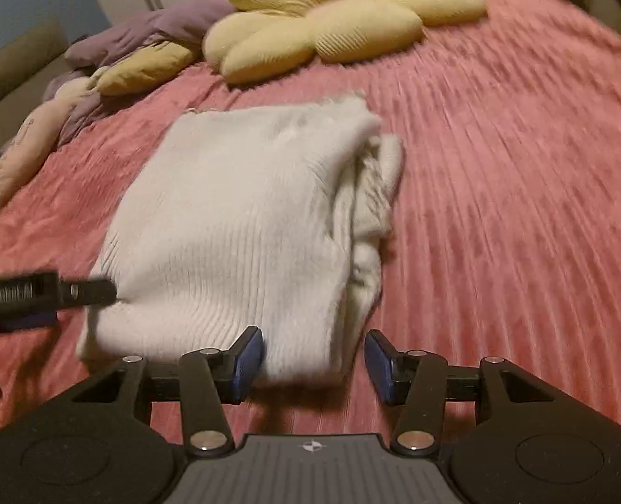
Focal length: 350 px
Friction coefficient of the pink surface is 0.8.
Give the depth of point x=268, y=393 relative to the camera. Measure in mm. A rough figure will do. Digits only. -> 159
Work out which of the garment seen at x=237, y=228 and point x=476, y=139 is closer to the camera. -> garment seen at x=237, y=228
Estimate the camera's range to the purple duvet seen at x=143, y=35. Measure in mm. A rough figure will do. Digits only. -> 841
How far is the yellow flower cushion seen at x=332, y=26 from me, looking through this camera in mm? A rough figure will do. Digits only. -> 406
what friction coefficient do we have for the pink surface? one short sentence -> The pink surface's friction coefficient is 0.8.
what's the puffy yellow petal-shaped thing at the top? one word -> Cushion
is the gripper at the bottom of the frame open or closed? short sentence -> The gripper is open.
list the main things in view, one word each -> Garment, bedspread, cushions, gripper
